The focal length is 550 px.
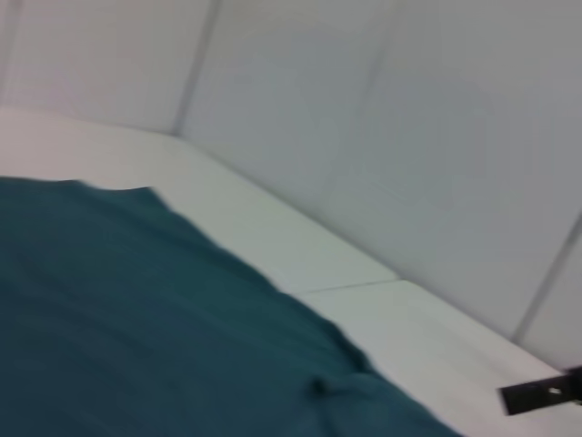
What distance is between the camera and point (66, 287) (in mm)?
464

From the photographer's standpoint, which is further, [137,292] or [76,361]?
[137,292]

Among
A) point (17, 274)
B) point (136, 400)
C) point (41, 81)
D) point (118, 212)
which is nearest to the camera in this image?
point (136, 400)

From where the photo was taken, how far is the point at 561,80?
78.1 cm

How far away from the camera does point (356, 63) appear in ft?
3.159

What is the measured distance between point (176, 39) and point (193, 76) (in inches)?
3.49

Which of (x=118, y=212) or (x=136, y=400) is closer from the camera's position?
(x=136, y=400)

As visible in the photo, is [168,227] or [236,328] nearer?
[236,328]

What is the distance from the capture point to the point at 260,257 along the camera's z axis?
71.9cm

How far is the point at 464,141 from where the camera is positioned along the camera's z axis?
2.827 ft

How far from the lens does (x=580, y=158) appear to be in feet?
2.529

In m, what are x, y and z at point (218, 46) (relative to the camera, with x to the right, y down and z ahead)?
(-0.135, -0.356, 1.130)

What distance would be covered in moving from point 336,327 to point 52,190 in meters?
0.358

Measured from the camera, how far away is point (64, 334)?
402 mm

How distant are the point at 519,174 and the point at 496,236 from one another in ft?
0.317

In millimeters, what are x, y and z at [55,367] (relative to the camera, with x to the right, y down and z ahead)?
(-151, 95, 366)

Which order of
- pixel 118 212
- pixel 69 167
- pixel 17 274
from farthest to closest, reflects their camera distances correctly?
pixel 69 167
pixel 118 212
pixel 17 274

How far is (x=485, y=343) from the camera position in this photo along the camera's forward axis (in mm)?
759

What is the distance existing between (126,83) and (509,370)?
32.05 inches

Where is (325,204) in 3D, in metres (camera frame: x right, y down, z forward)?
(0.073, -0.033, 1.008)

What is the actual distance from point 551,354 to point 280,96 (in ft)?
2.073

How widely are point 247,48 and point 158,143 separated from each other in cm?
25.5

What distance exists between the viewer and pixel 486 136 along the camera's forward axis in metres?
0.842
